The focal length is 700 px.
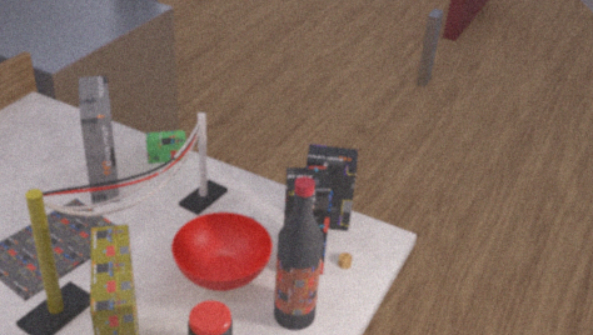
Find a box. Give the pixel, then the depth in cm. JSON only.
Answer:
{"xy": [164, 145], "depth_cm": 158.8}

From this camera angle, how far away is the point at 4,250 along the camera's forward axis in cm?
134.7

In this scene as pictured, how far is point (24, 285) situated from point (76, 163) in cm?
38.8

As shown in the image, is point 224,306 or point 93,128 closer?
point 224,306

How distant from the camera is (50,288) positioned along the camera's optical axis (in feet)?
3.896

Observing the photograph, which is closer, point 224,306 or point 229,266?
point 224,306

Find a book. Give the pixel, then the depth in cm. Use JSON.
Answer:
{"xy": [21, 255], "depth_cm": 133.9}

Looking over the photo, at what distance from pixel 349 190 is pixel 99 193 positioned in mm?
523

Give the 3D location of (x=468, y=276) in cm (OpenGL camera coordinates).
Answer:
(61.0, -38.8, -249.3)

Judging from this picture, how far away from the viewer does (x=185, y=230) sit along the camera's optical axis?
1350 millimetres

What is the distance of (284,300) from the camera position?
1.206 meters

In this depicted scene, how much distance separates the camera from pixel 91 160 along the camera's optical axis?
4.647 feet

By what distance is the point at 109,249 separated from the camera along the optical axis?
1067mm

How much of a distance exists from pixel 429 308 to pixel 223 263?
47.17 inches

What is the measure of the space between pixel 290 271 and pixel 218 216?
0.275 m

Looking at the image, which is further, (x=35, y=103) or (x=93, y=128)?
(x=35, y=103)

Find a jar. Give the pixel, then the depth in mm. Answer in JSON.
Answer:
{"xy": [210, 334], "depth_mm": 1115}

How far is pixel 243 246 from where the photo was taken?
1.382 metres

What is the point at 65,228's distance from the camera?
4.616 ft

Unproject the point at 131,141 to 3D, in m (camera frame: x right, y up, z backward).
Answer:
(-0.393, 0.061, -1.676)
